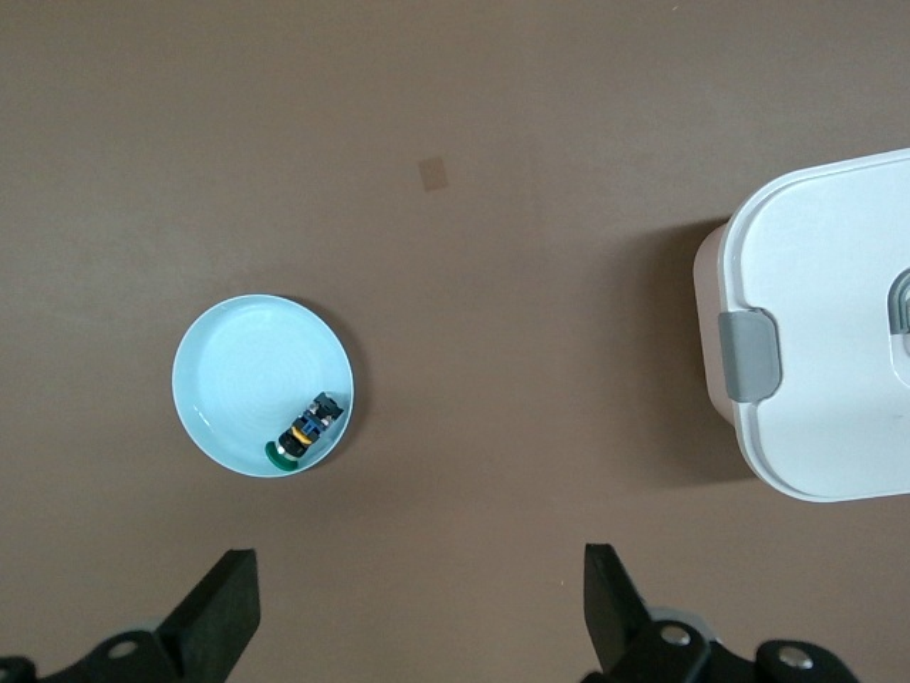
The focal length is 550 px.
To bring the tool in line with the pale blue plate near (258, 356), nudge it left.
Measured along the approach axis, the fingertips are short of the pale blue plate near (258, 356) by 40 centimetres.
